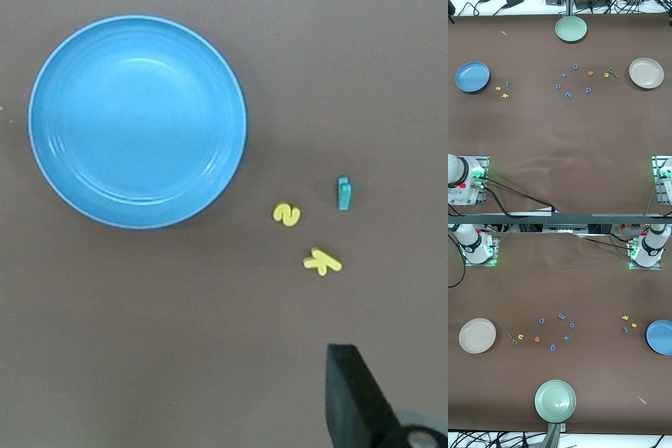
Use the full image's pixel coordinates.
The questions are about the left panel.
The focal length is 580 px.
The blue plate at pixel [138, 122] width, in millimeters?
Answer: roughly 199mm
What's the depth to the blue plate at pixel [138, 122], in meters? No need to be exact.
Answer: roughly 0.55m
